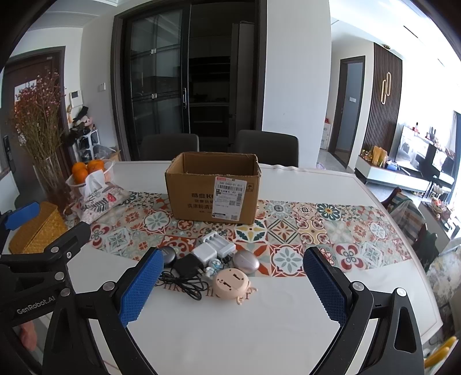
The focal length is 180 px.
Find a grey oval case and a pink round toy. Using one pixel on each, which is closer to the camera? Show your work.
Grey oval case: at (245, 260), depth ≈ 36.4 cm
Pink round toy: at (232, 283), depth ≈ 31.2 cm
Comparison: 31.2 < 36.4
Answer: pink round toy
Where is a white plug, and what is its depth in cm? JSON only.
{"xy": [204, 253], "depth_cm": 37.7}
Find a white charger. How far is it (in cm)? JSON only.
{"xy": [220, 242], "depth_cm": 42.9}
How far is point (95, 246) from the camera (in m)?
0.390
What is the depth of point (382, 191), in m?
2.069
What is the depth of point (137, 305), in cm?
7.0
